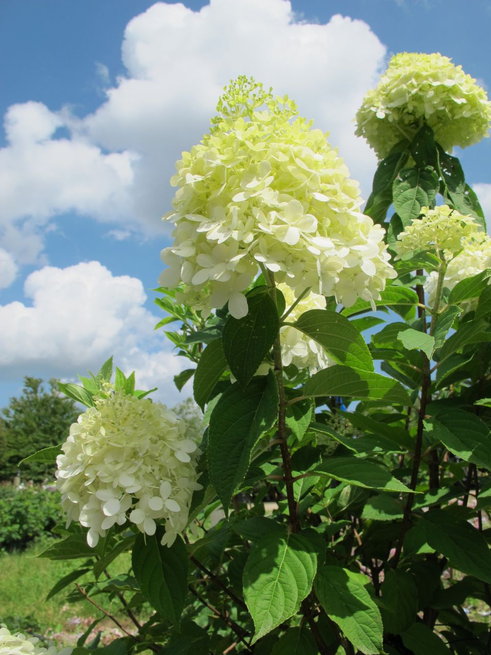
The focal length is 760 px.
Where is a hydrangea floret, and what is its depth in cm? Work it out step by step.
Position in the image: (269, 211)
Edges: (198, 144), (373, 299)
Span in pixels = sqrt((373 - 198)**2 + (299 - 144)**2) = 234 px
Actual span ~ 17.9 cm
Depth = focal length * actual span / span in pixels = 760 * 17.9 / 234 = 58.1 cm
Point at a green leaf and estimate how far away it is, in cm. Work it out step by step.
Position in the image: (238, 432)
Edges: (219, 497), (270, 371)
Span in pixels = sqrt((270 - 219)**2 + (497 - 371)**2) = 136 px
Actual span ~ 10.6 cm
Depth = focal length * actual span / span in pixels = 760 * 10.6 / 136 = 59.2 cm
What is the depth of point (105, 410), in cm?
65.3
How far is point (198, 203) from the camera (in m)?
0.595
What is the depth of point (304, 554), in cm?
62.1
